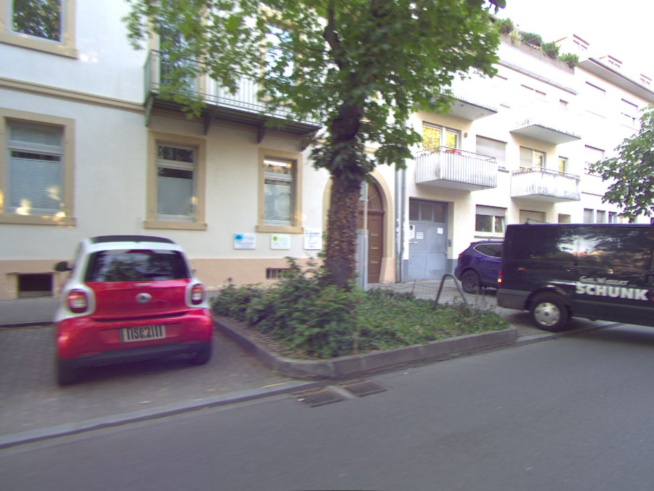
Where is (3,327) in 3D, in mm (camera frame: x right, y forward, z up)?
(-5128, 6576, -1250)

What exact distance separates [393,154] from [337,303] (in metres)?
2.45

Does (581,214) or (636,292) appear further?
(581,214)

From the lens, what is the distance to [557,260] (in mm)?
7333

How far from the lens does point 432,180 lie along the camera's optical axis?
47.4ft

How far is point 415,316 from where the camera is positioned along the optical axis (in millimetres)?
6941

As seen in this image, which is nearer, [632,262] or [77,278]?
[77,278]

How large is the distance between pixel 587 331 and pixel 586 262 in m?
1.35

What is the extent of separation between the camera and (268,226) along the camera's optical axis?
454 inches

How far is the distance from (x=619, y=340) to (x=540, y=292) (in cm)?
148

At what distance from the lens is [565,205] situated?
20.0m

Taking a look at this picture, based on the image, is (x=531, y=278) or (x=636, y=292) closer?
(x=636, y=292)

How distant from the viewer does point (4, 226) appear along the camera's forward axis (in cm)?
854

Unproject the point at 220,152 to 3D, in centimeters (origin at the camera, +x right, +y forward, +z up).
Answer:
(-282, 1085, 238)

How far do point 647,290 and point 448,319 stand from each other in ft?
10.7

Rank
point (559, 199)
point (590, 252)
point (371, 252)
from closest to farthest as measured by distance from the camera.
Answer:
point (590, 252), point (371, 252), point (559, 199)

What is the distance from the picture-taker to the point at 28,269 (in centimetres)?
876

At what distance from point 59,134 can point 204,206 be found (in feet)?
11.2

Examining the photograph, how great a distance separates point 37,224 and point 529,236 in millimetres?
10226

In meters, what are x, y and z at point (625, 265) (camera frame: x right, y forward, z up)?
(5.09, 6.67, -0.33)

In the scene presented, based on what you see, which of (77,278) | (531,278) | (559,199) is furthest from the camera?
(559,199)

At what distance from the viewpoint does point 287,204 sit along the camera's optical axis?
1213cm

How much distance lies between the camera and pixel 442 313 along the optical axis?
7313 mm
